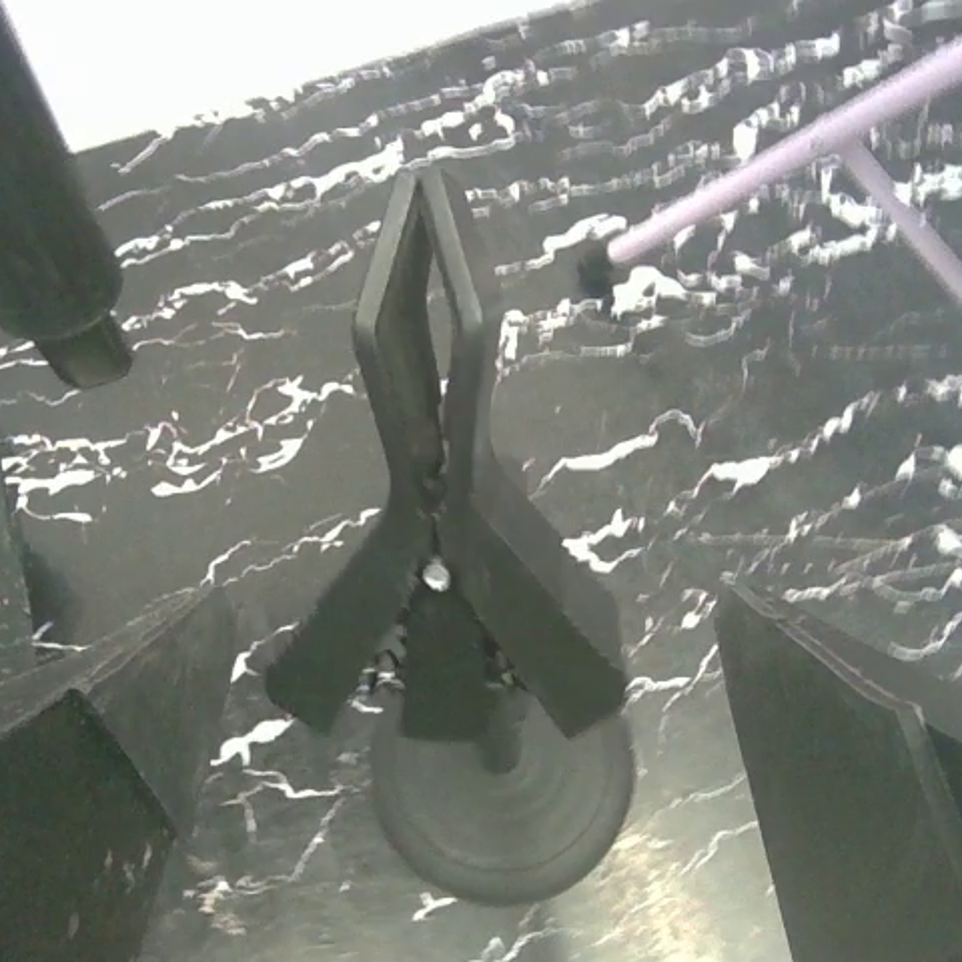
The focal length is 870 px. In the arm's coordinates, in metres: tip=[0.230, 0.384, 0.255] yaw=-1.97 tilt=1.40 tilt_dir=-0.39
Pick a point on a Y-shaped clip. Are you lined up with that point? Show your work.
Y-shaped clip: pixel (439, 502)
Going straight down, the gripper lands at: (477, 601)
Offset right in the picture ≈ -0.003 m
Offset up in the picture ≈ -0.003 m
Picture right, in the arm's axes = (cos(yaw), sin(yaw)) = (cos(-1.97), sin(-1.97)) = (-0.389, -0.921)
Picture up, in the arm's axes = (-sin(yaw), cos(yaw)) = (0.921, -0.389)
Move = offset right · picture right + offset up · picture up = -0.003 · (-0.389, -0.921) + (-0.003) · (0.921, -0.389) = (-0.002, 0.004) m
Target = tip + move = (0.230, 0.384) + (-0.002, 0.004) = (0.228, 0.388) m
Length of the move = √((-0.002)² + 0.004²) = 0.004 m
Lined up (within 0.02 m)? 0.004 < 0.02, so yes
